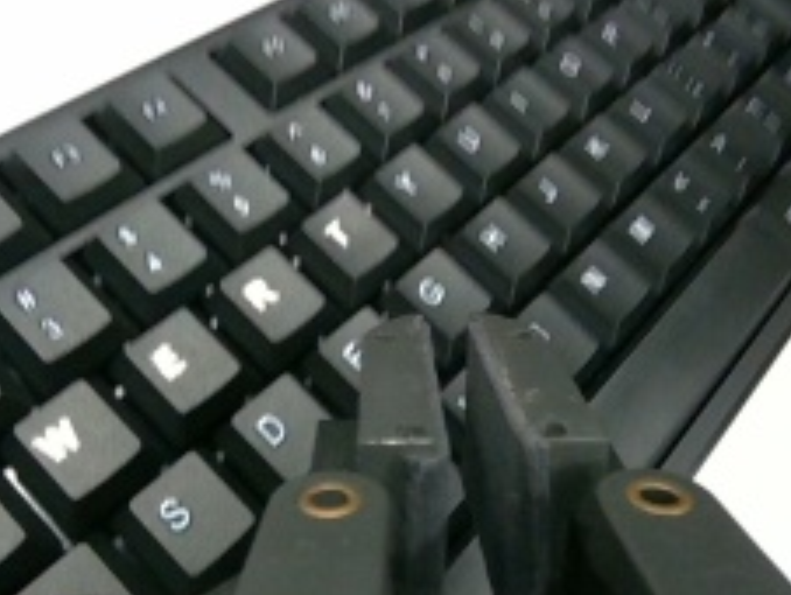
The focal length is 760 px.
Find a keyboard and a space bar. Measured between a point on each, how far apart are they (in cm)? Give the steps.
Keyboard: pixel (572, 124), depth ~ 16.9 cm
Space bar: pixel (656, 390), depth ~ 14.0 cm
Offset across the image ~ 5.7 cm
Depth offset = 16.9 - 14.0 = 2.9 cm
Distance = sqrt(offset across the image**2 + depth offset**2) = sqrt(5.7**2 + 2.9**2) = 6.4 cm
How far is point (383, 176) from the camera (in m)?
0.144
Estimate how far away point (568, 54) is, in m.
0.175
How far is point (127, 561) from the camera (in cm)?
10.6
